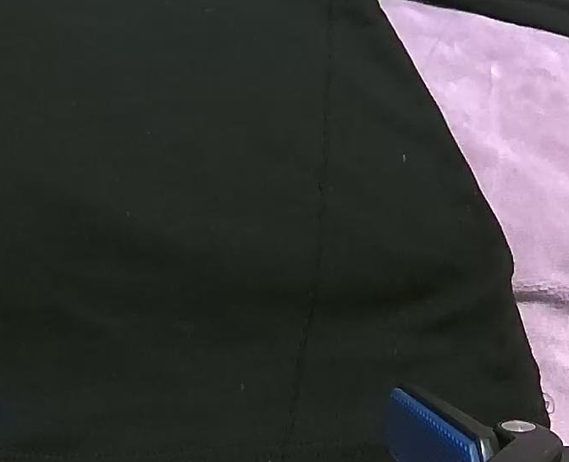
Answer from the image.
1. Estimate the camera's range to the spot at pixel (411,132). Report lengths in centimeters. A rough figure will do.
31 cm
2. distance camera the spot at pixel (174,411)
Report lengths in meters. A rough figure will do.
0.24 m
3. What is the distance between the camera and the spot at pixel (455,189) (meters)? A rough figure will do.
0.29 m
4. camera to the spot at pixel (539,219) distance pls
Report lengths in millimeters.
296 mm
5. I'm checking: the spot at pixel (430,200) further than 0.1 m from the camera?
yes
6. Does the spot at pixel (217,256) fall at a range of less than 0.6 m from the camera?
yes
